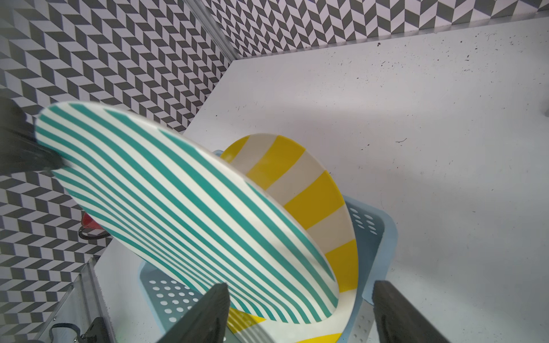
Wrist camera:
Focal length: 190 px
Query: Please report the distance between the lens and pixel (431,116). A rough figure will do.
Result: ~10 in.
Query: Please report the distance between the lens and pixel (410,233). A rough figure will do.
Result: ~8 in.
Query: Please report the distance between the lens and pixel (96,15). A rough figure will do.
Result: ~18 in.
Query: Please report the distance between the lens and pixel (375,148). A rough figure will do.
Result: ~11 in.
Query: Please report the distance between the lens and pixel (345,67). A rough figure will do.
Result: ~14 in.
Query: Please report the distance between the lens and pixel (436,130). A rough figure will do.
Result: ~10 in.
